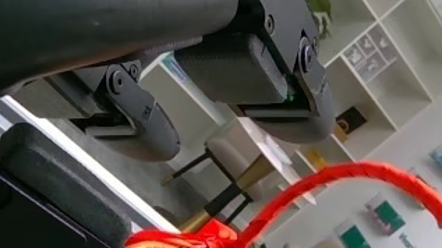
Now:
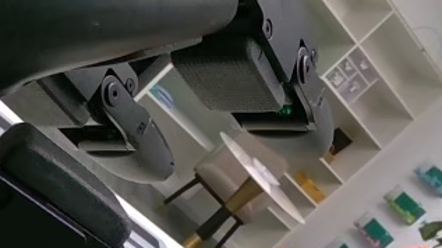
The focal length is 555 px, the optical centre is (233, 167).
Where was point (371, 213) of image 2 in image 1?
[383, 196]
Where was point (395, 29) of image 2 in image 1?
[417, 7]
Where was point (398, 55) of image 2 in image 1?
[419, 33]
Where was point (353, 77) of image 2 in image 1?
[371, 55]
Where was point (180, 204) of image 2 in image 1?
[189, 178]
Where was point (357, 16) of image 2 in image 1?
out of view
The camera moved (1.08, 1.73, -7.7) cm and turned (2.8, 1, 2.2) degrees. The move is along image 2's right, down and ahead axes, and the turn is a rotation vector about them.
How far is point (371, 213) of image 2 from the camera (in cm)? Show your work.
Same point in image 1: (383, 196)
Lens distortion: small
With the camera's turn undone = (383, 196) rotated by (-2.8, -1, -2.2) degrees = (375, 217)
Shift in x = 375 - 371 = 4 px, too small to triangulate
Depth ≈ 399.2 cm
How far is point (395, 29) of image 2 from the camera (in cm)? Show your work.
Same point in image 1: (417, 7)
Lens distortion: small
With the camera's turn undone = (417, 7) rotated by (-2.8, -1, -2.2) degrees = (398, 30)
Shift in x = 398 - 395 = 3 px, too small to triangulate
Depth ≈ 405.2 cm
